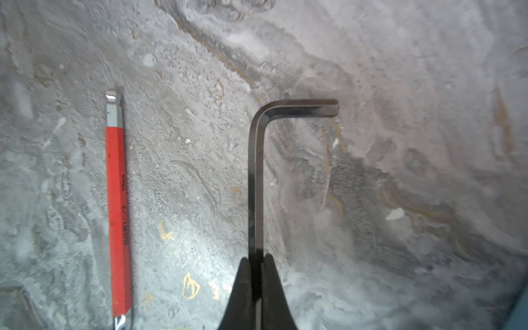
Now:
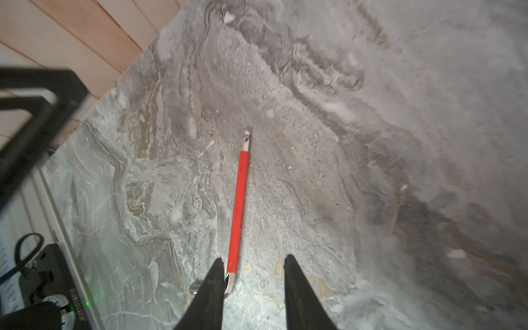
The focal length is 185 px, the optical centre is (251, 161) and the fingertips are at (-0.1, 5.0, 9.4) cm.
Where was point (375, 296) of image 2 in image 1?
[311, 289]
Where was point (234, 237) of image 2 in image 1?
[117, 260]
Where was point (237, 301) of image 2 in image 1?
out of view
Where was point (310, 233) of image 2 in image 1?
[226, 228]
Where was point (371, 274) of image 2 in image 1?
[305, 262]
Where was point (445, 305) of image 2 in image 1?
[386, 277]
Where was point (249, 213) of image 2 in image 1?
[138, 221]
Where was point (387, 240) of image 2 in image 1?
[321, 216]
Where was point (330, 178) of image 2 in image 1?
[244, 148]
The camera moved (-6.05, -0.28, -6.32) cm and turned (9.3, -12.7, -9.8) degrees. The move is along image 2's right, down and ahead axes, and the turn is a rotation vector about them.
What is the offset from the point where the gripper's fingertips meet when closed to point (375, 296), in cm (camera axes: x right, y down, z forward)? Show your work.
Same point in image 1: (311, 289)
Lens distortion: small
With the camera's turn undone = (311, 289) rotated by (-9.3, 12.7, 9.8) degrees = (342, 372)
Shift in y = 372 - 296 = 76 px
Pixels from centre = 372 - 161 = 211 px
Depth = (focal length * move down - pixels from centre * move ahead) / shift = (185 * (-0.28) - 211 * (-6.32)) / 76 = (-51.8 - (-1333.52)) / 76 = 1281.72 / 76 = 16.9 cm
Right of the camera ≈ 11.5 cm
Down from the camera ≈ 11.6 cm
From the fingertips = (right, down, depth) - fingertips = (11.5, 11.6, 16.9) - (-0.1, 5.0, 9.4) = (11.6, 6.6, 7.5) cm
Is that point where the fingertips would close? no
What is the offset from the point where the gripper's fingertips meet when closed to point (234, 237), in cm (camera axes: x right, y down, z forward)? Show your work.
Same point in image 1: (117, 260)
Lens distortion: small
With the camera's turn undone = (117, 260) rotated by (-9.3, 12.7, 9.8) degrees = (147, 264)
Shift in x = 147 - 234 = -87 px
Pixels from centre = 147 - 251 = -104 px
Depth = (focal length * move right - pixels from centre * move ahead) / shift = (185 * (-6.05) - (-104) * (-6.32)) / (-87) = (-1119.25 - 657.28) / (-87) = -1776.53 / (-87) = 20.4 cm
Right of the camera ≈ -1.8 cm
Down from the camera ≈ 7.9 cm
From the fingertips = (right, down, depth) - fingertips = (-1.8, 7.9, 20.4) - (-0.1, 5.0, 9.4) = (-1.7, 2.9, 11.0) cm
Is that point where the fingertips would close? no
